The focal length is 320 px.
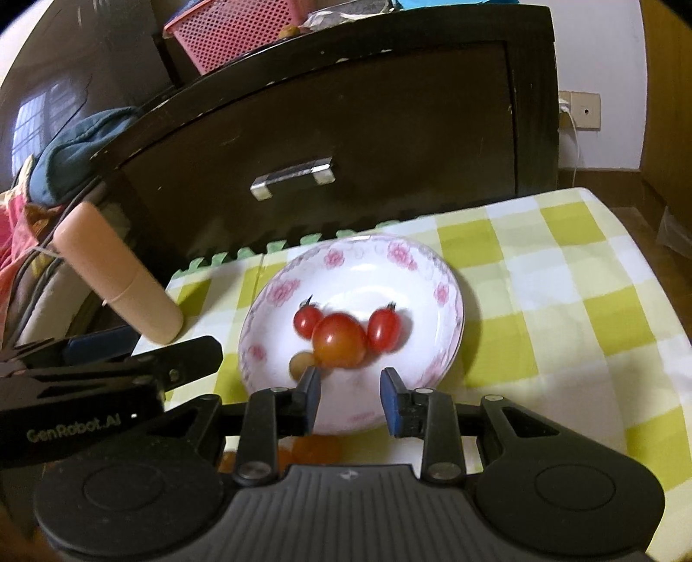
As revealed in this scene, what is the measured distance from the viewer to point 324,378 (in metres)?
0.246

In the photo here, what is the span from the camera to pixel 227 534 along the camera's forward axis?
3.9 cm

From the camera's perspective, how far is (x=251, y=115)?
0.865ft

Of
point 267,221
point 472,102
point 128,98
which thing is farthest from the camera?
point 128,98

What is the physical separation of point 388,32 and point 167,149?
10.34 inches

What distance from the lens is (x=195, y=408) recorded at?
0.080 metres

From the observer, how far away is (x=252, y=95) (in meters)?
0.246

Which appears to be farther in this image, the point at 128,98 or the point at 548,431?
the point at 128,98

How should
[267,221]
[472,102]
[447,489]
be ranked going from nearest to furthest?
[447,489]
[472,102]
[267,221]

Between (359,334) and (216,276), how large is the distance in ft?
0.800

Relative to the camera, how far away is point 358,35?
19.5cm

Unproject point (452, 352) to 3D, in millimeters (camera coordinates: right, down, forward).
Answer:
(66, 33, 195)

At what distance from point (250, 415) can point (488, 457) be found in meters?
0.064

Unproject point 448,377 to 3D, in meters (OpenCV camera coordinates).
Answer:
(0.072, 0.055, 0.220)

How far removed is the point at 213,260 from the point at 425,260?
0.292 meters

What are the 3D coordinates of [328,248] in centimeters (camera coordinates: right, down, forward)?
(-1.8, -4.9, 30.0)

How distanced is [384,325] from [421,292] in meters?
0.048

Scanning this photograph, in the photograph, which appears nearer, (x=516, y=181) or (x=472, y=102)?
(x=472, y=102)

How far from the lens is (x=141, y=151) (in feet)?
0.965

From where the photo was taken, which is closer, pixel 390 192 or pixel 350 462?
pixel 350 462

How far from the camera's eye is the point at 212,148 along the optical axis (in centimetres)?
29.3

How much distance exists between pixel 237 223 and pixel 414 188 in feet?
0.699

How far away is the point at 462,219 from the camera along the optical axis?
30.2cm
